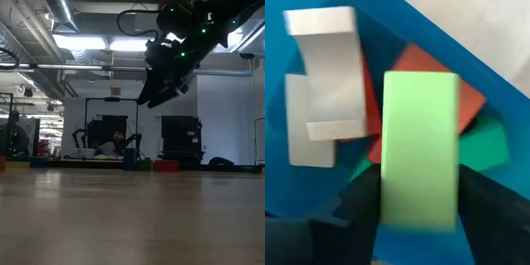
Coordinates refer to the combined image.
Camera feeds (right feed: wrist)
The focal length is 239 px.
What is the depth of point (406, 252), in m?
0.163
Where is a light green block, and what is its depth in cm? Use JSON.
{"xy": [420, 148], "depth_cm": 8.9}
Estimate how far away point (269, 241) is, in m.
0.035
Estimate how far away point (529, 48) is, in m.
0.172
